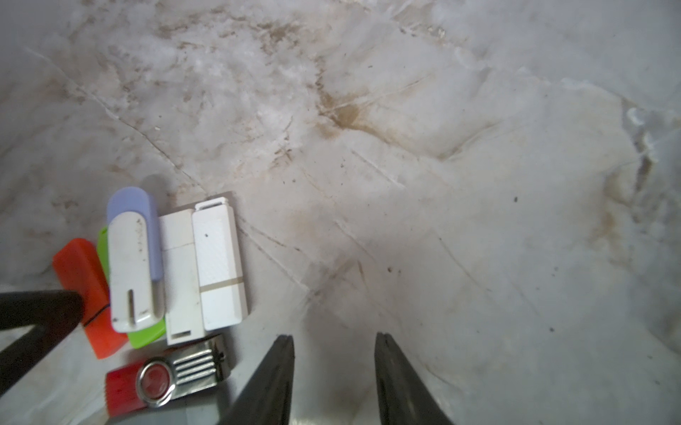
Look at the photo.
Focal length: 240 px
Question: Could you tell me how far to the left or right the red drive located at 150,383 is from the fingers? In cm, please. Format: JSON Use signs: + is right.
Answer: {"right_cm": -8.0}

